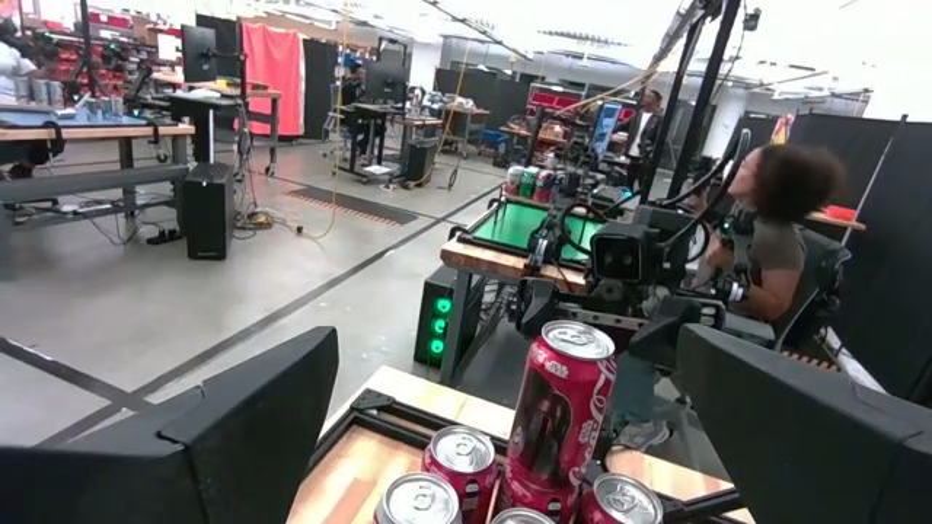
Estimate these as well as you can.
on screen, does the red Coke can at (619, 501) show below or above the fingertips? Below.
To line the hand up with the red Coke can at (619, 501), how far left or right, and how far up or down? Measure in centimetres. 10.7 centimeters to the right, 24.2 centimeters down.
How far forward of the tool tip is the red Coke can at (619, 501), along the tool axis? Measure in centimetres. Around 18.5 centimeters.
